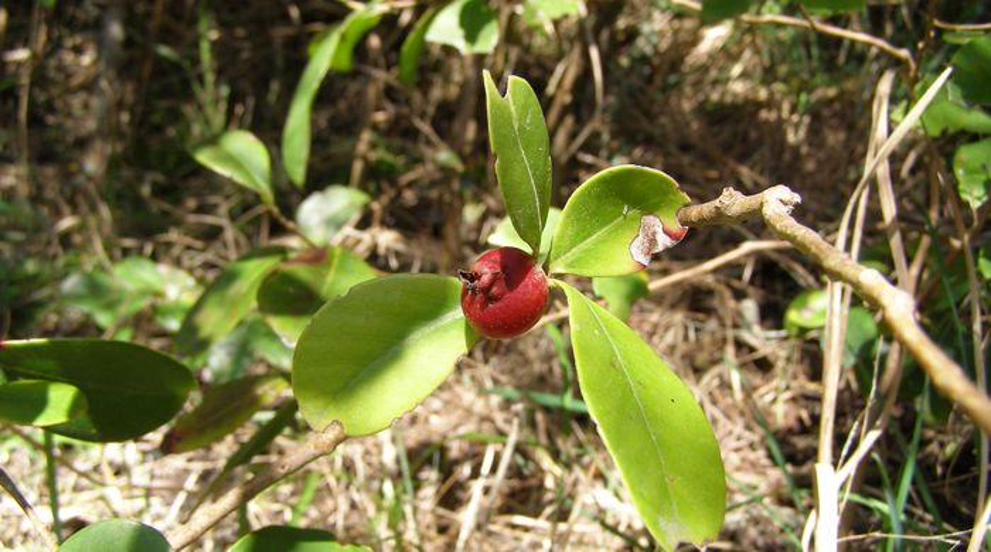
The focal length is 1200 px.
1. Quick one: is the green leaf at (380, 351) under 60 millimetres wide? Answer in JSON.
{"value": true}
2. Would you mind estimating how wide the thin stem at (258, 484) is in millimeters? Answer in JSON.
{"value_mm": 4}
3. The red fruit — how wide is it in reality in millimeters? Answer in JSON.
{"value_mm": 22}
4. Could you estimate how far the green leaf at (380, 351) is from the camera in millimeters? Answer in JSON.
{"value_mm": 305}
